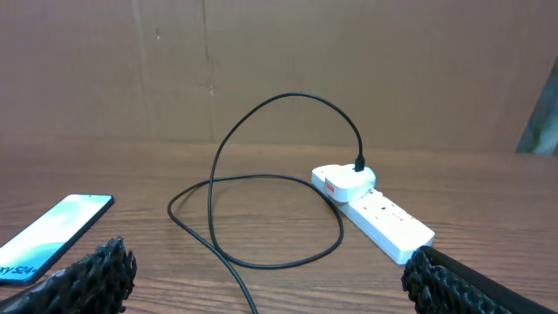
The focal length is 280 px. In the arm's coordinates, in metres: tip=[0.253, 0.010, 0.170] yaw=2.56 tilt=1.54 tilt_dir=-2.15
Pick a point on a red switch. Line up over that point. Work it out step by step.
Red switch: pixel (330, 184)
Going straight down, the gripper lands: below the picture
Error right in the picture ≈ 0.075 m
Error up in the picture ≈ 0.268 m
Picture right, in the arm's axes = (cos(yaw), sin(yaw)) = (cos(2.56), sin(2.56)) = (-0.836, 0.549)
Picture up, in the arm's axes = (-sin(yaw), cos(yaw)) = (-0.549, -0.836)
Move = error right × picture right + error up × picture up = 0.075 × (-0.836, 0.549) + 0.268 × (-0.549, -0.836) = (-0.210, -0.183) m
Target = tip + move = (0.253, 0.010) + (-0.210, -0.183) = (0.043, -0.173) m
Distance to move = √((-0.210)² + (-0.183)²) = 0.279 m
Lined up to begin with (within 0.02 m)? 0.279 ≥ 0.02, so no
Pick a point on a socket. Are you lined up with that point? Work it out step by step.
Socket: pixel (375, 214)
Going straight down, the gripper lands: below the picture
Error right in the picture ≈ 0.129 m
Error up in the picture ≈ 0.228 m
Picture right, in the arm's axes = (cos(yaw), sin(yaw)) = (cos(2.56), sin(2.56)) = (-0.836, 0.549)
Picture up, in the arm's axes = (-sin(yaw), cos(yaw)) = (-0.549, -0.836)
Move = error right × picture right + error up × picture up = 0.129 × (-0.836, 0.549) + 0.228 × (-0.549, -0.836) = (-0.233, -0.120) m
Target = tip + move = (0.253, 0.010) + (-0.233, -0.120) = (0.020, -0.110) m
Distance to move = √((-0.233)² + (-0.120)²) = 0.262 m
Lined up (within 0.02 m)? 0.262 ≥ 0.02, so no
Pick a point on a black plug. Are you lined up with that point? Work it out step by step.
Black plug: pixel (359, 164)
Going straight down, the gripper lands: below the picture
Error right in the picture ≈ 0.115 m
Error up in the picture ≈ 0.282 m
Picture right, in the arm's axes = (cos(yaw), sin(yaw)) = (cos(2.56), sin(2.56)) = (-0.836, 0.549)
Picture up, in the arm's axes = (-sin(yaw), cos(yaw)) = (-0.549, -0.836)
Move = error right × picture right + error up × picture up = 0.115 × (-0.836, 0.549) + 0.282 × (-0.549, -0.836) = (-0.251, -0.173) m
Target = tip + move = (0.253, 0.010) + (-0.251, -0.173) = (0.002, -0.163) m
Distance to move = √((-0.251)² + (-0.173)²) = 0.305 m
Lined up (within 0.02 m)? 0.305 ≥ 0.02, so no
